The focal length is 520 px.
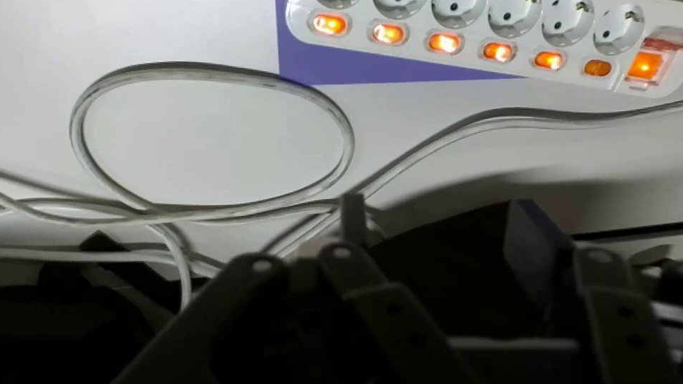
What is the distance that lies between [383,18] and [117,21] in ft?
0.620

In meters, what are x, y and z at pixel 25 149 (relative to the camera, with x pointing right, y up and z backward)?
(-0.250, 0.034, -0.415)

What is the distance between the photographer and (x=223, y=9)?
0.372 meters

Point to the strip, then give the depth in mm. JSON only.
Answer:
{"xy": [490, 29], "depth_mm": 363}

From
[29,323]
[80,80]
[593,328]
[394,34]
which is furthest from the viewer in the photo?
[29,323]

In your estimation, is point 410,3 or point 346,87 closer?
point 410,3

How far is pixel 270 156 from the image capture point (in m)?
0.446

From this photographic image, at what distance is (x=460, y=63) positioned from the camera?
0.379 meters

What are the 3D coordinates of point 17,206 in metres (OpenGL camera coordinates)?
(-0.254, -0.011, -0.413)

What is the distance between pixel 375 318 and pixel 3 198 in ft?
1.364

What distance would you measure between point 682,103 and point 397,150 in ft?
0.853

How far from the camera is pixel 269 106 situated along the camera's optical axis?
1.373 ft

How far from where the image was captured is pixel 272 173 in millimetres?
456

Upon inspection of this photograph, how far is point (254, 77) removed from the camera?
1.302 ft

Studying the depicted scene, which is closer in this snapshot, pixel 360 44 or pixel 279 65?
pixel 360 44

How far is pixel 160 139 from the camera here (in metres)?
0.425

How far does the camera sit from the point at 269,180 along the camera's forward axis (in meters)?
0.461
